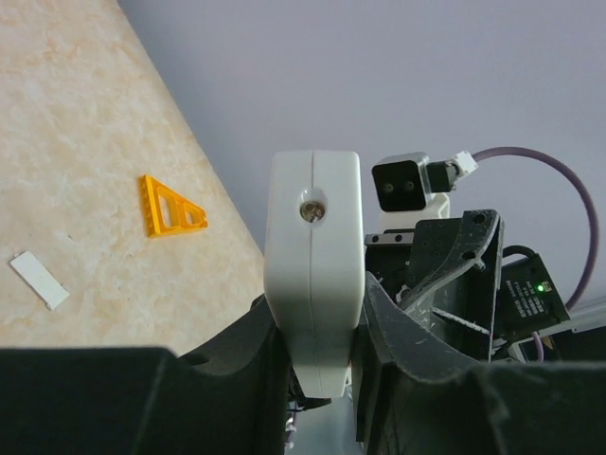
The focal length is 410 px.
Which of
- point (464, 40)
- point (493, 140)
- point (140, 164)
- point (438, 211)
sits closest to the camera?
point (438, 211)

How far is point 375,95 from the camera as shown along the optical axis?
2.490 ft

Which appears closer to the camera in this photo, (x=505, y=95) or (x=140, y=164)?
(x=140, y=164)

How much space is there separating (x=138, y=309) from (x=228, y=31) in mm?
542

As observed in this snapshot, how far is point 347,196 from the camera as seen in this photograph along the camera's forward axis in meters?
0.09

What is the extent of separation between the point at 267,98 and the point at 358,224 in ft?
2.54

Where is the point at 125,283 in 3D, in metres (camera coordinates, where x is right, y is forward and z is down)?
(-0.223, 0.528, 0.071)

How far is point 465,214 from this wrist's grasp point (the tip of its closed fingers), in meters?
0.15

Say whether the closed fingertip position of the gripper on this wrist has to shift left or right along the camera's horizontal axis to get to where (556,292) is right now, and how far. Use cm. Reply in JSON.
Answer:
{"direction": "right", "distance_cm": 17.4}

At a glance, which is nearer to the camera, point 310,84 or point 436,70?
point 436,70

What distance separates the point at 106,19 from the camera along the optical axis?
2.319 ft

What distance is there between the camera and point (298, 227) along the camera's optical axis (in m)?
0.08

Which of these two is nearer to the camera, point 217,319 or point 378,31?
point 217,319

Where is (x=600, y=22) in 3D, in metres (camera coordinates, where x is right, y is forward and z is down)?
(0.485, 0.631, -0.334)

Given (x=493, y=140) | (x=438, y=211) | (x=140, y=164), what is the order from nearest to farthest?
1. (x=438, y=211)
2. (x=140, y=164)
3. (x=493, y=140)

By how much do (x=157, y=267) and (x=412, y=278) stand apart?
1.373 ft

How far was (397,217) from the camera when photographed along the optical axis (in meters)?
0.32

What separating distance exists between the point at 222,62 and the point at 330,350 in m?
0.80

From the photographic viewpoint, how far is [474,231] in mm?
247

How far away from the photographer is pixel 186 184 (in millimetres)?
727

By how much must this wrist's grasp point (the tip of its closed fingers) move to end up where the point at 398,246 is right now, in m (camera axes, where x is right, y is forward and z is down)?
(0.063, 0.155, -0.005)

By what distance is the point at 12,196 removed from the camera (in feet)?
1.46

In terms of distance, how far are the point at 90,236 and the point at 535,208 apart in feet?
2.46

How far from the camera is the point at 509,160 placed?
743 millimetres

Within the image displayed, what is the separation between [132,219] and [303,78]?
0.41 metres

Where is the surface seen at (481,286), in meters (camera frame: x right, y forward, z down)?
(0.107, 0.239, 0.036)

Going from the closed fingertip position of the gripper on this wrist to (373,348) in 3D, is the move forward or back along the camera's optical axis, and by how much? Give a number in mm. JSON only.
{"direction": "back", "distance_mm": 60}
